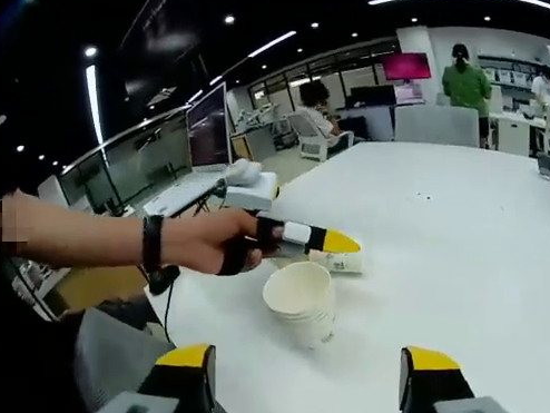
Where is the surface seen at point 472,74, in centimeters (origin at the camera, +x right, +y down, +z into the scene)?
(167.0, -129.5, 127.6)

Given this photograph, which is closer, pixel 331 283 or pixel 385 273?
pixel 331 283

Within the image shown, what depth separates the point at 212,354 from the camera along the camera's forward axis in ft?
0.309

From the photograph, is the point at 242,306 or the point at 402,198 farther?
the point at 402,198

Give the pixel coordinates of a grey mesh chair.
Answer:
(116,367)

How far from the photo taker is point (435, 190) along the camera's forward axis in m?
0.519

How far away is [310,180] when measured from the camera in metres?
0.847

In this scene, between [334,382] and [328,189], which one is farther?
[328,189]

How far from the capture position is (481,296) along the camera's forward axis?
218 millimetres

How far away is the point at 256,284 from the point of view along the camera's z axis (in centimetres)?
42.3

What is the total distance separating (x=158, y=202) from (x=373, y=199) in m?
0.641

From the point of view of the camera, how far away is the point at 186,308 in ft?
1.368

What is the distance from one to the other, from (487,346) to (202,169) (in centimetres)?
86.3

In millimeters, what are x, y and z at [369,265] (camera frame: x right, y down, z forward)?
(161, 100, 369)

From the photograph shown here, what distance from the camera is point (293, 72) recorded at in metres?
4.904

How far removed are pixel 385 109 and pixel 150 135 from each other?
5286 mm

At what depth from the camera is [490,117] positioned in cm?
148.4

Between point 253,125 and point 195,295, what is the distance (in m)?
5.112
